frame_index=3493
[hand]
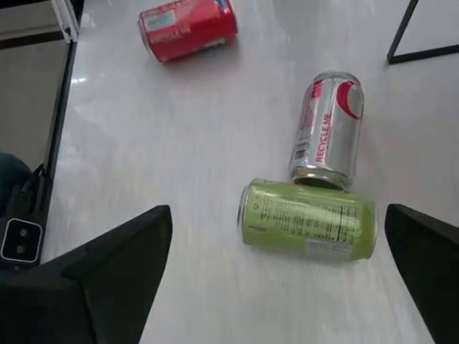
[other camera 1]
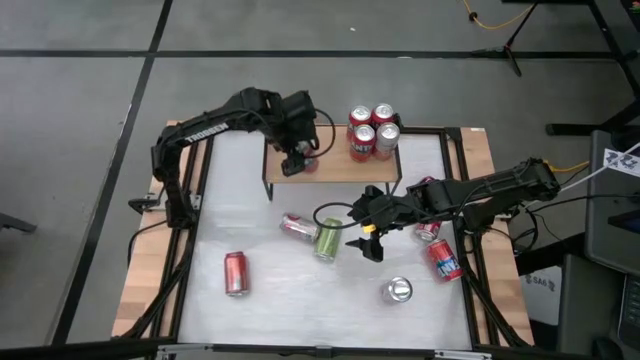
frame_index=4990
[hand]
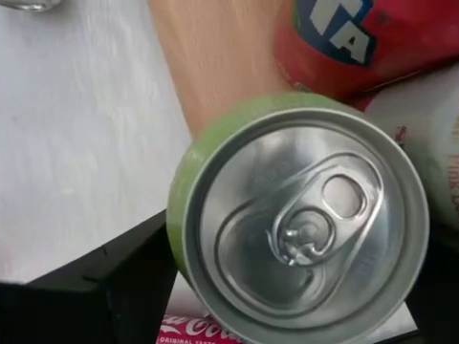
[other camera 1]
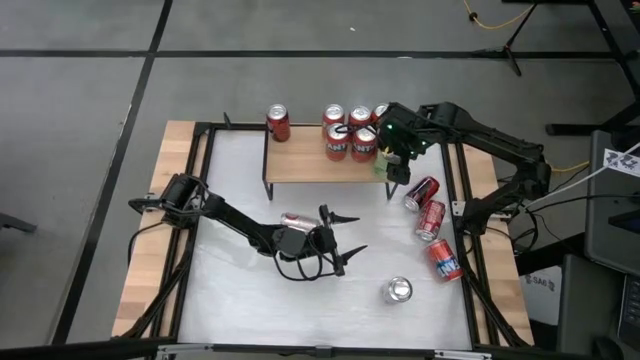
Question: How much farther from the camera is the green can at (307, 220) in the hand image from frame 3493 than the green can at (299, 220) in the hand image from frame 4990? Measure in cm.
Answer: 19.9 cm

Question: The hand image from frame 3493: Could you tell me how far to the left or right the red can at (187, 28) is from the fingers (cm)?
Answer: left 8.9 cm

